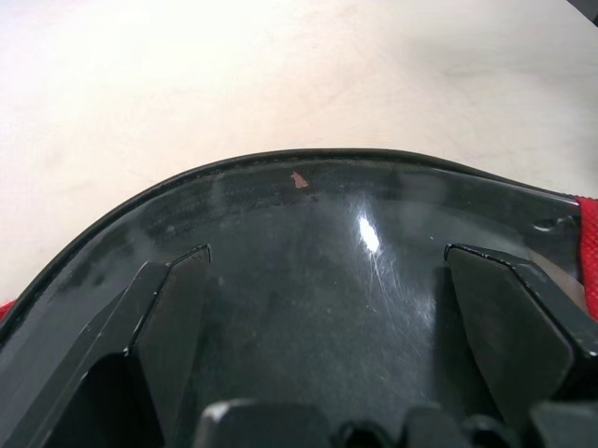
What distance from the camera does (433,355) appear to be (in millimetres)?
91

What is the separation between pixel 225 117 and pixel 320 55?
0.076 metres

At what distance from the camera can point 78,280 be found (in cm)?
11.1

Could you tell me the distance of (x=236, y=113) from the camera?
0.624 feet

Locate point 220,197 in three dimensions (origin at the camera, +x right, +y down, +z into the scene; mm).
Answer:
(-27, -10, 128)

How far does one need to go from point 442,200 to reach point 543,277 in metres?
0.050

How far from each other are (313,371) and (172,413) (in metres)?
0.036

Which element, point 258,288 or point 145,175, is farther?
point 145,175

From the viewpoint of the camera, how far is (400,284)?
0.337 ft

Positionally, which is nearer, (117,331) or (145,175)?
(117,331)

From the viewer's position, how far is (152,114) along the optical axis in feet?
0.649

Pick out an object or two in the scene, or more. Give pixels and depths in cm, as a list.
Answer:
- paddle [308, 281]: 10.7 cm

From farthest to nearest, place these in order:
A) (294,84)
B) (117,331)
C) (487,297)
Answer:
(294,84), (487,297), (117,331)

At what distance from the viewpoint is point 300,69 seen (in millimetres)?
213

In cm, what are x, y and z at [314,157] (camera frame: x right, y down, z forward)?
(0.6, -2.5, 13.3)

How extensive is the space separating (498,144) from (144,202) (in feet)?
0.478

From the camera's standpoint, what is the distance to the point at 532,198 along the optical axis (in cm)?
10.9

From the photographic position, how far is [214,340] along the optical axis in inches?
3.99
